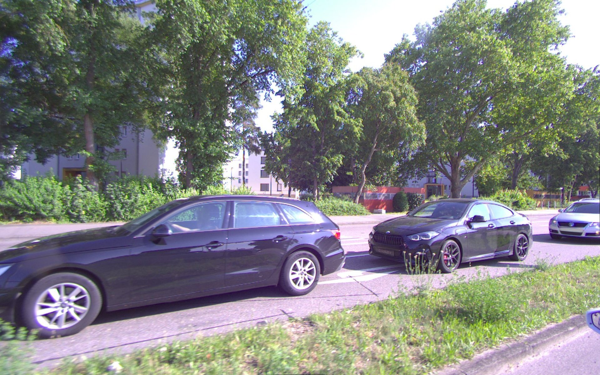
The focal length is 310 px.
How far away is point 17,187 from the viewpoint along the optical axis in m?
12.9

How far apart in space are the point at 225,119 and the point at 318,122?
6304mm

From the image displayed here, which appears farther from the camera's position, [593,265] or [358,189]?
[358,189]

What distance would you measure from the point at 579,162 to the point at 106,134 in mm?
56924

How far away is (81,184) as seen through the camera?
14216 millimetres

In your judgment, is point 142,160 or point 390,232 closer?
point 390,232

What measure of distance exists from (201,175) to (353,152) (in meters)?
11.9

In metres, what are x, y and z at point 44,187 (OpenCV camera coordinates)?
(-11.23, -0.09, 13.40)

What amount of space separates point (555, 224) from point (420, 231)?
8538mm

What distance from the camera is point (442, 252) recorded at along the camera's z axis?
5947 mm

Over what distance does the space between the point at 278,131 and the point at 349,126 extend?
91.0ft

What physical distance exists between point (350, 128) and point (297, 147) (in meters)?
3.94

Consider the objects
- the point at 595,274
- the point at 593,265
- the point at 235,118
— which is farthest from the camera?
the point at 235,118

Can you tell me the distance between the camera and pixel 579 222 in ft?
34.7

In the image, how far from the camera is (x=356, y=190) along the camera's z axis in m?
23.2

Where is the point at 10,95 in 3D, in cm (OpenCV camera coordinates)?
(-1281, -399, 1349)

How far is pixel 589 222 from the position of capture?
34.1 feet

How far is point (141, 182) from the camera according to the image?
16.2 metres

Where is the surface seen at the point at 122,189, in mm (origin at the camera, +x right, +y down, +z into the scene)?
(-8693, -14, 14866)

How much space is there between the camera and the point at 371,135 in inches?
1049

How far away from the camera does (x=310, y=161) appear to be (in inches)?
842

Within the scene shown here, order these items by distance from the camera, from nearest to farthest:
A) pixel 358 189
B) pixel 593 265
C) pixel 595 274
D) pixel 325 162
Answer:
pixel 595 274, pixel 593 265, pixel 325 162, pixel 358 189

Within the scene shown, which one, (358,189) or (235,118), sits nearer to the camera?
(235,118)
